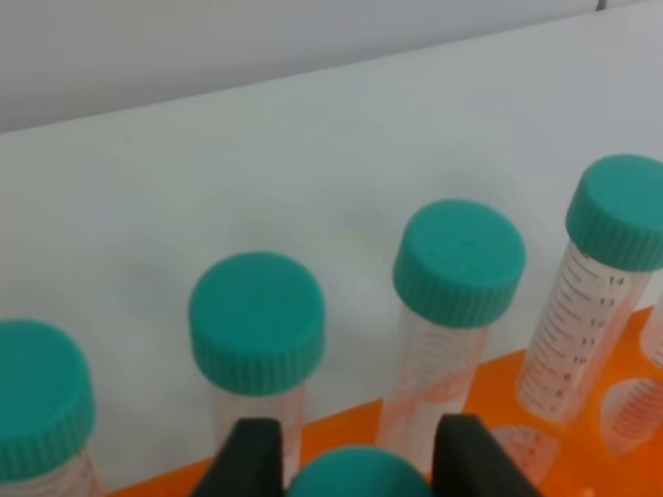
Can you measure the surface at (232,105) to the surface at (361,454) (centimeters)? 25.7
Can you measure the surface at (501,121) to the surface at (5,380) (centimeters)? 27.6
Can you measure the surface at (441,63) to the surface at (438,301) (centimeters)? 26.0
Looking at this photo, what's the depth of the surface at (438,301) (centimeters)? 13.9
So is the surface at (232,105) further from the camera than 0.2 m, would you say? Yep.
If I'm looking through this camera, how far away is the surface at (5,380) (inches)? 4.5
